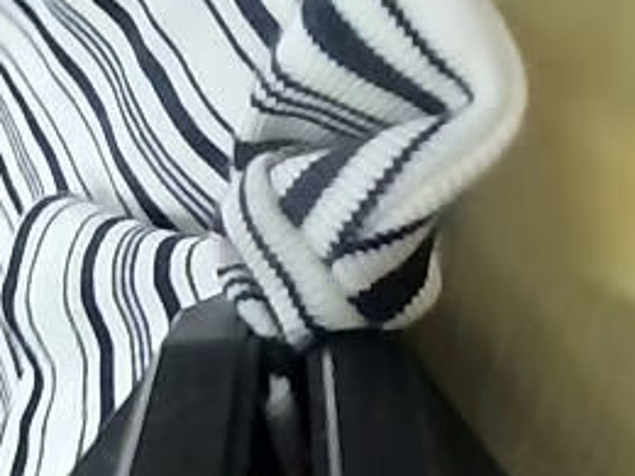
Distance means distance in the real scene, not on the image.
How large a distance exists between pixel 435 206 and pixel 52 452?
0.09m

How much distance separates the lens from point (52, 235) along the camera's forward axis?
144 mm

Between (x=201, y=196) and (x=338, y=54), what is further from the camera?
(x=201, y=196)

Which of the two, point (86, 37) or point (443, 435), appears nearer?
point (443, 435)

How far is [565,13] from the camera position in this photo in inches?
3.20

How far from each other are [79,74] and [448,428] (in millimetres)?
112

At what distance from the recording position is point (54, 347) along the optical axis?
13.8 cm

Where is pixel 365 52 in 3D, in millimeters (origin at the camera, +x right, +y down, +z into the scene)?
(5, -21, 83)

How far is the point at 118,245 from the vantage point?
12.4 cm

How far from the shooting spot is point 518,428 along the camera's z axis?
0.08 metres

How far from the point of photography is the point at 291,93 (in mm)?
92

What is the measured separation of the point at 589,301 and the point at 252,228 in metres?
0.04

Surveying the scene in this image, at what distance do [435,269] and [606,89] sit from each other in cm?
2.6

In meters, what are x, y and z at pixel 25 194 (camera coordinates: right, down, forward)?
(-0.063, -0.009, 0.161)

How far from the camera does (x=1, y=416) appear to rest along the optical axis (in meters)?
0.16

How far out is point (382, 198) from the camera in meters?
0.07

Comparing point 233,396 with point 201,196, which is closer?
point 233,396

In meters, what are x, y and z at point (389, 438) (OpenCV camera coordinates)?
(0.006, 0.018, 0.065)

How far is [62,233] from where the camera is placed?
5.56 inches

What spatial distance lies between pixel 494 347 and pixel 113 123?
0.281 feet

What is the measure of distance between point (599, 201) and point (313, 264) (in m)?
0.03
